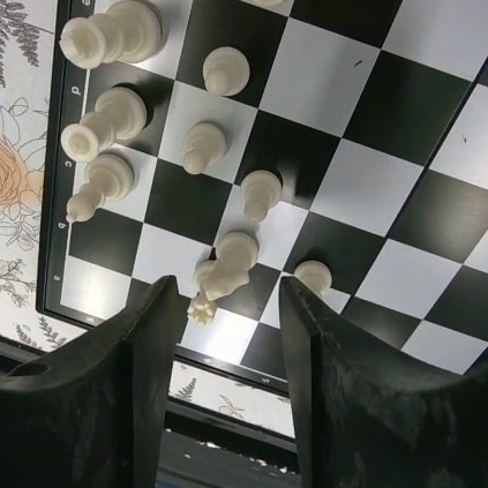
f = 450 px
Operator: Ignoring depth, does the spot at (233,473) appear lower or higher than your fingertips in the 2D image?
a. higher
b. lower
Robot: b
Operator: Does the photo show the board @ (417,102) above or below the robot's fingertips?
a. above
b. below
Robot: a
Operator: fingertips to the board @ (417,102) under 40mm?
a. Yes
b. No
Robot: b
